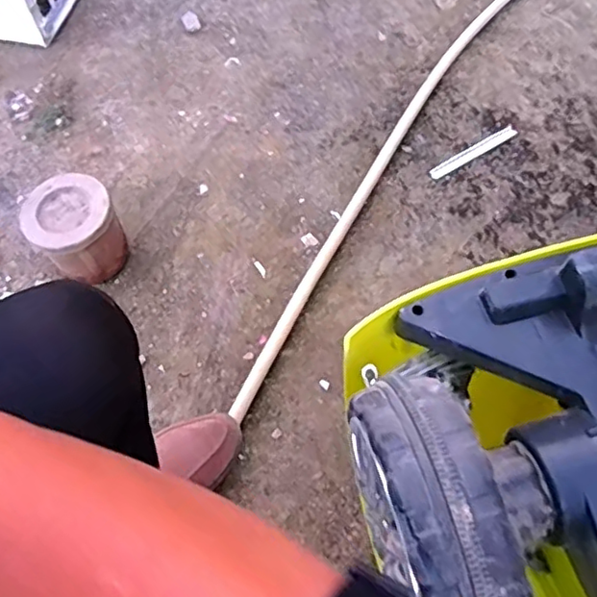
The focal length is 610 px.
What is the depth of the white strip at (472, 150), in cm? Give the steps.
Edges: (430, 177), (514, 129)
Actual size ≈ 16.7 cm
Size in pixels = √((514 - 430)² + (177 - 129)²) = 97 px
Depth = focal length × actual size / size in pixels = 610 × 16.7 / 97 = 105.0 cm
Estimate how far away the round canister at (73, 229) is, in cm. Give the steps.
Edges: (73, 173), (73, 279)
Actual size ≈ 16.2 cm
Size in pixels = 279 - 173 = 106 px
Depth = focal length × actual size / size in pixels = 610 × 16.2 / 106 = 93.2 cm
